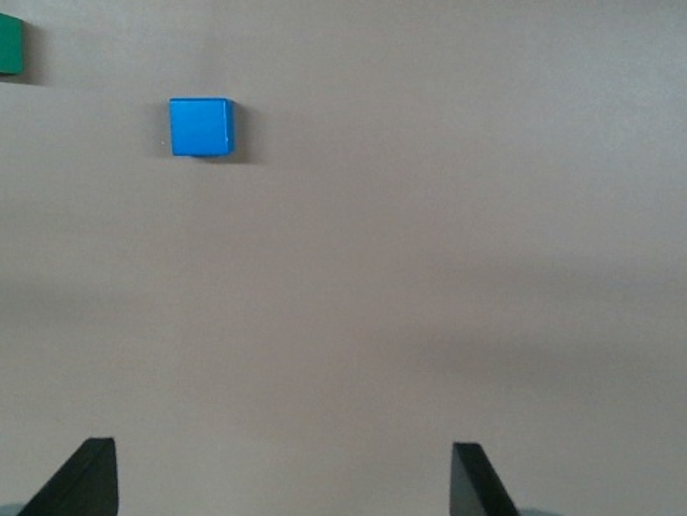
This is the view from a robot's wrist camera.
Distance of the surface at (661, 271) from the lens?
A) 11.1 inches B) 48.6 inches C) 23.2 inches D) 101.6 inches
C
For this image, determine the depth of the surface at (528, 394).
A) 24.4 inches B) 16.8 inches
A
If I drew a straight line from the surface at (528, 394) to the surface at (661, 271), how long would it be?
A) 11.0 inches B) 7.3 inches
B
